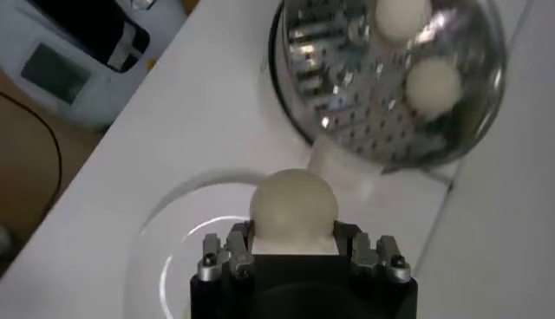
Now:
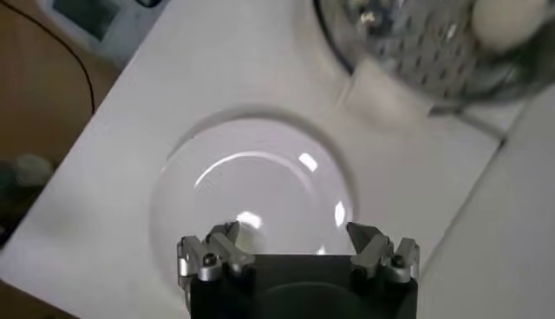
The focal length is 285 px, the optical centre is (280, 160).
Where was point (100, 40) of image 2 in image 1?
[70, 103]
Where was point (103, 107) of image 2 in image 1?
[76, 180]
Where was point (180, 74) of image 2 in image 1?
[154, 144]
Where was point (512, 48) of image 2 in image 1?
[441, 116]
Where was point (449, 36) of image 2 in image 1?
[390, 108]
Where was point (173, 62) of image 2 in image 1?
[147, 134]
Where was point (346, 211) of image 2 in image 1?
hidden
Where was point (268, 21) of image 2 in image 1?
[235, 93]
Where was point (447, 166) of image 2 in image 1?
[406, 212]
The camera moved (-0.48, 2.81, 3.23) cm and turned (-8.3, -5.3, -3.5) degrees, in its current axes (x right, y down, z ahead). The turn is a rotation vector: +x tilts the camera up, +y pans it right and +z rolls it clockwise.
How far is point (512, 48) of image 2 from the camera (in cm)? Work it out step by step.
In image 1: (441, 116)
Lens distortion: small
Corrected for the turn = (441, 116) rotated by (8.3, 5.3, 3.5) degrees = (488, 80)
Shift in y = 80 − 48 = 32 px
Pixels from centre = 80 − 160 = -80 px
Depth = (focal length × move down − pixels from centre × move ahead) / shift = (285 × 2.81 − (-80) × 3.23) / 32 = (800.85 − (-258.4)) / 32 = 1059.25 / 32 = 33.1 cm
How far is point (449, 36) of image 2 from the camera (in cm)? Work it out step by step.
In image 1: (390, 108)
Lens distortion: small
Corrected for the turn = (390, 108) rotated by (8.3, 5.3, 3.5) degrees = (431, 69)
Shift in y = 69 − 36 = 33 px
Pixels from centre = 69 − 160 = -91 px
Depth = (focal length × move down − pixels from centre × move ahead) / shift = (285 × 2.81 − (-91) × 3.23) / 33 = (800.85 − (-293.93)) / 33 = 1094.78 / 33 = 33.2 cm
